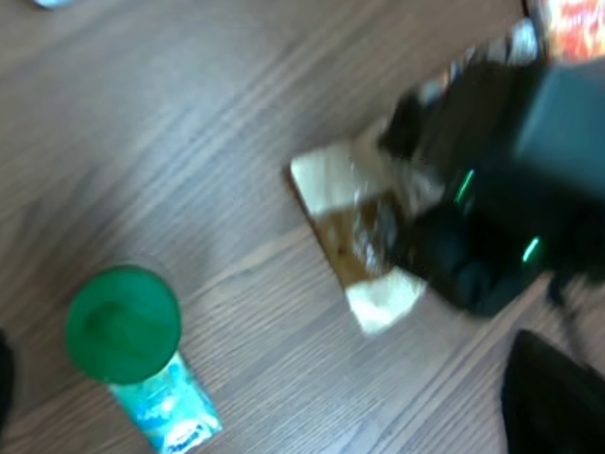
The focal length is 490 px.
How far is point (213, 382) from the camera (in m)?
0.372
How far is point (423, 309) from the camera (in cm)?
40.3
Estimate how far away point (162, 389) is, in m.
0.334
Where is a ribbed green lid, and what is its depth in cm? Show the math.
Position in the image: (124, 309)
Opposite edges: (123, 266), (123, 383)
Size in pixels = 383 - 266 = 117 px
Physical size ≈ 6.7 cm
Depth = focal length * physical size / size in pixels = 490 * 6.7 / 117 = 28.1 cm
